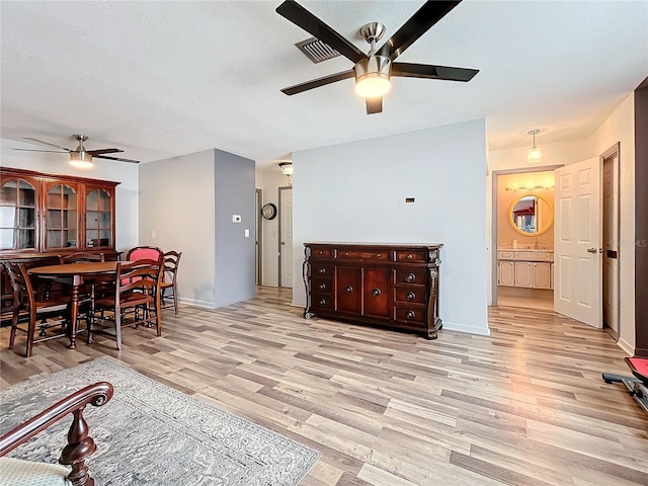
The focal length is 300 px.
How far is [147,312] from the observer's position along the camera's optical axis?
13.3 feet

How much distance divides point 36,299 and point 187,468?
379 cm

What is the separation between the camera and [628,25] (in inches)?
75.2

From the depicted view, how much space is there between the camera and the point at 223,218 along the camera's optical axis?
4855mm

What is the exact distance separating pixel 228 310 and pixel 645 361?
447cm

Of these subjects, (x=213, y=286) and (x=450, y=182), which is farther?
(x=213, y=286)

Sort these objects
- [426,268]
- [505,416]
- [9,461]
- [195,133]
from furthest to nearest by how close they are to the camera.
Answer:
[195,133] > [426,268] > [505,416] > [9,461]

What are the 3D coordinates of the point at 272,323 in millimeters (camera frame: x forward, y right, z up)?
(3965, -668, -1052)

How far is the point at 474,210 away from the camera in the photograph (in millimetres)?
3559

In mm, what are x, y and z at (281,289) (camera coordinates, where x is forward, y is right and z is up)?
(6438, -891, -977)

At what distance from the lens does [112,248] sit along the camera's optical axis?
5184 millimetres

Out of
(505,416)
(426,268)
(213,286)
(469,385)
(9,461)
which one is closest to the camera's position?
(9,461)

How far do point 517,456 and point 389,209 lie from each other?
296 centimetres

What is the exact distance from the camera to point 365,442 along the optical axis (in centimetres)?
171

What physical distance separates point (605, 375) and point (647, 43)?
2.42m

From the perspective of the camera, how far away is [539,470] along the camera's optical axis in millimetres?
1504

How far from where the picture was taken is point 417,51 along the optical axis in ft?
7.25

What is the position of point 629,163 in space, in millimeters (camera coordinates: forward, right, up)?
(3014, 3032, 789)

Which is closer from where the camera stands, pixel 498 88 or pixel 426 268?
pixel 498 88

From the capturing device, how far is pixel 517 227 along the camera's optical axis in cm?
589

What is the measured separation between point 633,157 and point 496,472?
324 cm

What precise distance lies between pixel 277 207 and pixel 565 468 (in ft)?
19.6

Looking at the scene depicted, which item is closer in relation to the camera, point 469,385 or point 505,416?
point 505,416
